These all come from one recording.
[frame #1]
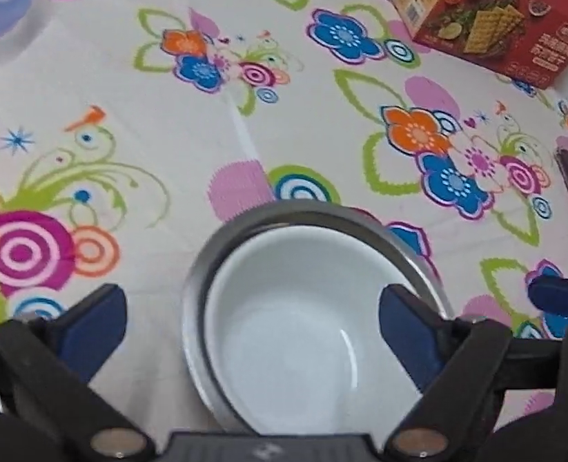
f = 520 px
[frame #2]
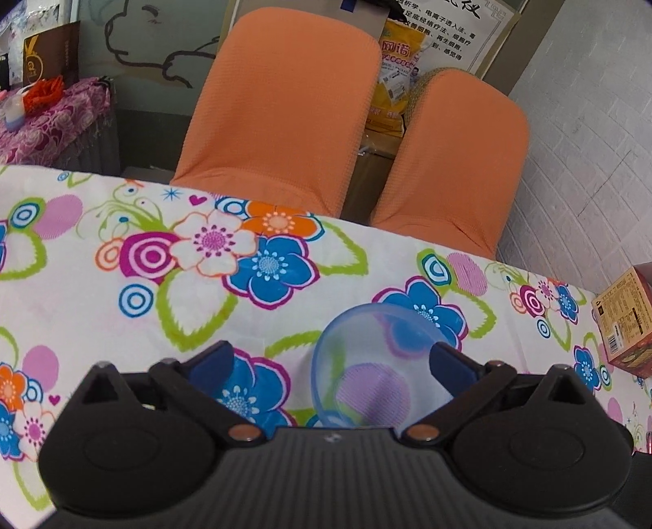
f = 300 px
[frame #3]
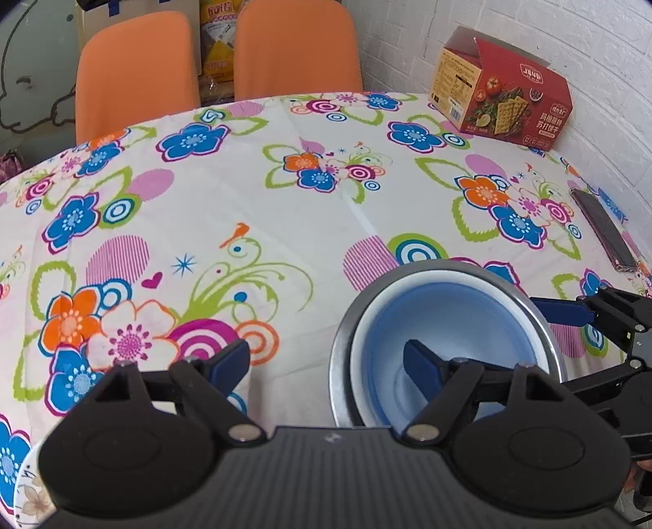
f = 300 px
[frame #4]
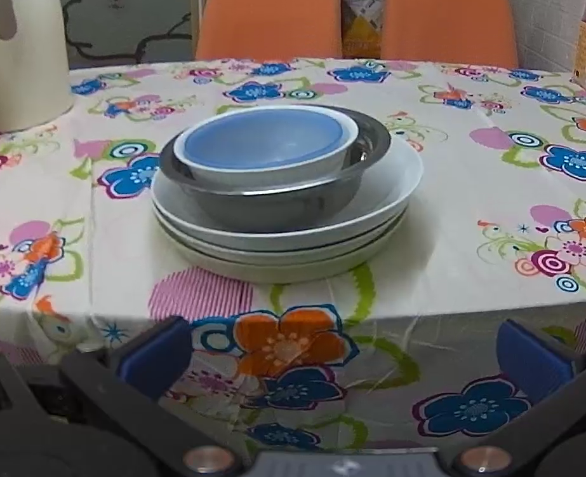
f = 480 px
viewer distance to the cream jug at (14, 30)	16.6 inches
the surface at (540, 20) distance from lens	45.0 inches
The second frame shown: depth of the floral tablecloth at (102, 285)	6.7 inches
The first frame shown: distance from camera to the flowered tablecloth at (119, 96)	12.4 inches
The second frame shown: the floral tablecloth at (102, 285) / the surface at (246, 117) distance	20.2 inches
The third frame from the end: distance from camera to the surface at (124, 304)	6.7 inches
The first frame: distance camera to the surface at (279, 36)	16.6 inches
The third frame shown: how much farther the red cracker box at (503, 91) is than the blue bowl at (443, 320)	6.8 inches
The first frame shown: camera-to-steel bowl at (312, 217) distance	10.4 inches
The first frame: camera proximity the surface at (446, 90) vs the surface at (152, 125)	The surface at (152, 125)
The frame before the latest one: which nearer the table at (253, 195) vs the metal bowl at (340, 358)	The metal bowl
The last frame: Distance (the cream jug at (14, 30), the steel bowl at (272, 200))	16.0 inches
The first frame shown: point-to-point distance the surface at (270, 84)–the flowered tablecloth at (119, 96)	4.8 inches
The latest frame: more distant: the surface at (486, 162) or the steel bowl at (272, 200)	The surface at (486, 162)
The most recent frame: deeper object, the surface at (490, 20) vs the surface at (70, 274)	The surface at (490, 20)
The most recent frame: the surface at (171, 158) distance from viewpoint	11.0 inches
